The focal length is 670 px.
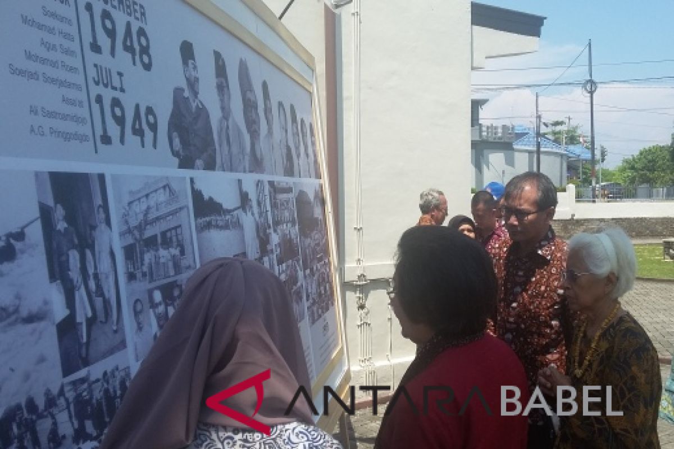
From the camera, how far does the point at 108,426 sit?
159cm

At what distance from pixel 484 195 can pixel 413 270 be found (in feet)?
12.2

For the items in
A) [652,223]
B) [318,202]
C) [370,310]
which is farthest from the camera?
[652,223]

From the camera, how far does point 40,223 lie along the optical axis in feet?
4.64

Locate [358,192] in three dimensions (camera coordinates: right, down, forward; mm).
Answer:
(221, -340, 7086)

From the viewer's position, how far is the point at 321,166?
14.6ft

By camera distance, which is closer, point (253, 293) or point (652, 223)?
point (253, 293)

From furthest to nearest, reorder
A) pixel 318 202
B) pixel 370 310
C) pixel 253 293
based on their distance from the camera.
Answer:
pixel 370 310 > pixel 318 202 > pixel 253 293

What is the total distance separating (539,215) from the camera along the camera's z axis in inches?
124

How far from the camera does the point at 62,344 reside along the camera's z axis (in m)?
1.45

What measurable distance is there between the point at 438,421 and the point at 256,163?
5.15 ft

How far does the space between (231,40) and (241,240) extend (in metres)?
0.79

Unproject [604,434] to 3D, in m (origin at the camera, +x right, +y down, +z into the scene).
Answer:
(0.89, 0.70, 2.24)

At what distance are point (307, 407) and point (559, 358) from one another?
173cm

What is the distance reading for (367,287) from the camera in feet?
23.8

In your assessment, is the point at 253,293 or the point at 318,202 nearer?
the point at 253,293

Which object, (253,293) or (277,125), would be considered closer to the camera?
(253,293)

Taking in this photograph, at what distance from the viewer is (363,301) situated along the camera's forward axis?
282 inches

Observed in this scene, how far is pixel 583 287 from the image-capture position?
245 centimetres

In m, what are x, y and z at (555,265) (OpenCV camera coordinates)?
(1.01, 0.19, 3.11)

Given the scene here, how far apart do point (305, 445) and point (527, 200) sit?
6.65ft

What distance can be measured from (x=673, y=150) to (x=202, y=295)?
75729 millimetres

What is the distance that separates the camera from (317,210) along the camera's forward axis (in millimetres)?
4109
